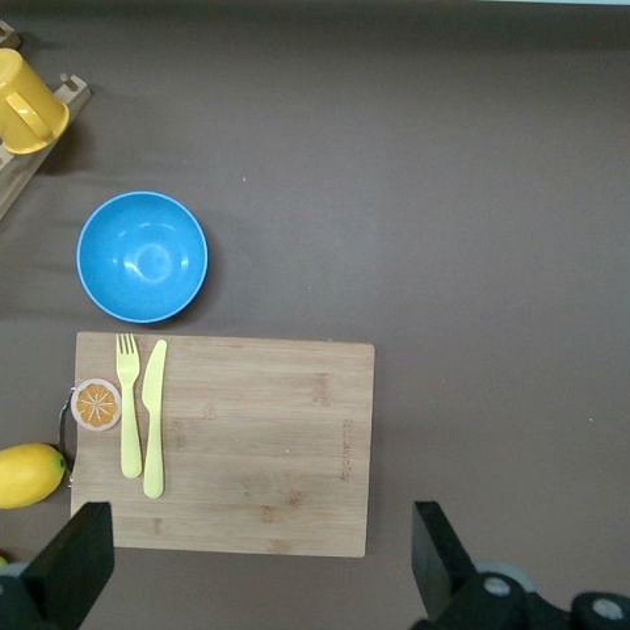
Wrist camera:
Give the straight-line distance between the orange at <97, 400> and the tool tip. 0.445 metres
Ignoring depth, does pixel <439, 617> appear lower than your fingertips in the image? yes
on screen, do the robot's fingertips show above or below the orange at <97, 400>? below
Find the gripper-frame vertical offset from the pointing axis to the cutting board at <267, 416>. down 0.078 metres
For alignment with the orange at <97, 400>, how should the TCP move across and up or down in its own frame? left 0.208 metres and down 0.060 metres
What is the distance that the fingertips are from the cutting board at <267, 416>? 0.400 metres
